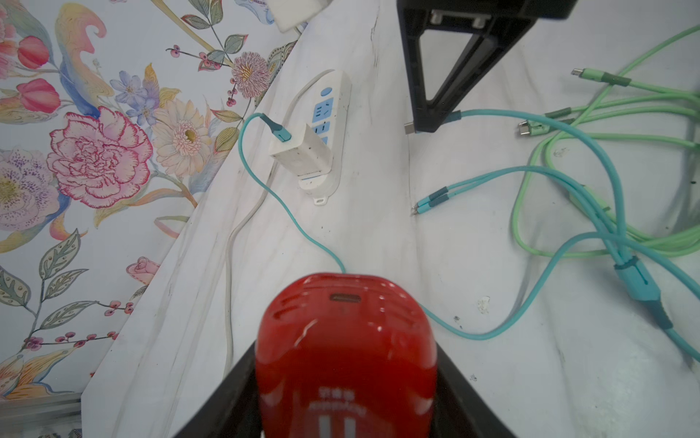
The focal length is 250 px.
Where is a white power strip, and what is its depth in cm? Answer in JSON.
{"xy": [335, 94], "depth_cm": 35.6}
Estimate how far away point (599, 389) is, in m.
0.15
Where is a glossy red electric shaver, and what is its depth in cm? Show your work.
Location: (344, 326)
Edges: (255, 355), (436, 355)
Size in pixels = 436 − 255 = 181 px
Real size ≈ 5.2 cm
Depth = focal length × real size / size in pixels = 250 × 5.2 / 181 = 7.2 cm
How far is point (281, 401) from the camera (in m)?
0.07
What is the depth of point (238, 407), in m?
0.07
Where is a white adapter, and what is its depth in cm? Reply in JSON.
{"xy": [303, 151], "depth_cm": 27.0}
